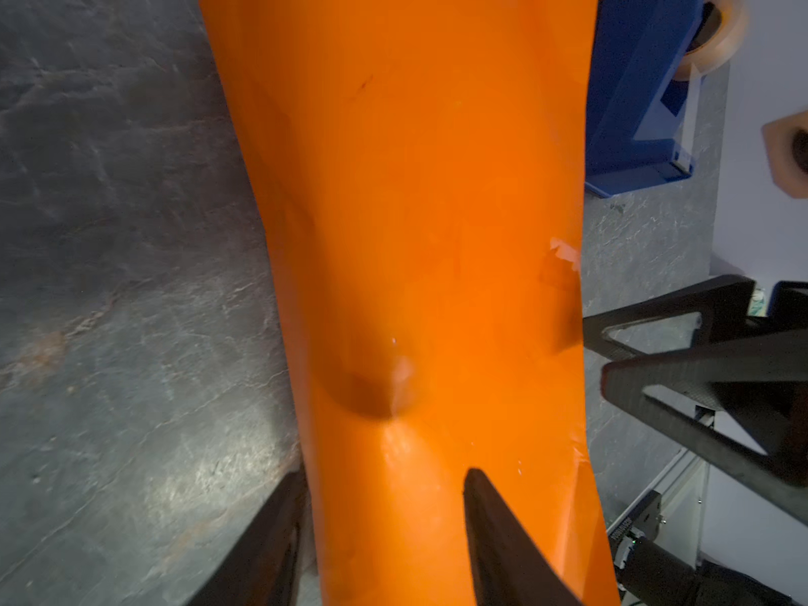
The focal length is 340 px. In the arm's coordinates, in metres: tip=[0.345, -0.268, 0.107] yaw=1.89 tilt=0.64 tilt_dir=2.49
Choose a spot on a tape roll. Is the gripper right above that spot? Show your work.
Tape roll: at (720, 36)
Spot straight below the gripper: (276, 384)
Gap right in the image: about 0.271 m
Gap up in the image: about 0.194 m
Image right, in the arm's axes = (cos(yaw), sin(yaw)) = (cos(1.89), sin(1.89)) = (-0.314, 0.949)
Image up, in the arm's axes = (-sin(yaw), cos(yaw)) = (-0.949, -0.314)
Move = gap right * image right + gap up * image up = 0.271 * (-0.314, 0.949) + 0.194 * (-0.949, -0.314) = (-0.269, 0.196) m
Goal = tip + move = (0.345, -0.268) + (-0.269, 0.196) = (0.076, -0.072) m
Length of the move = sqrt((-0.269)^2 + 0.196^2) = 0.333 m
Lined up (within 0.02 m)? 0.333 >= 0.02, so no
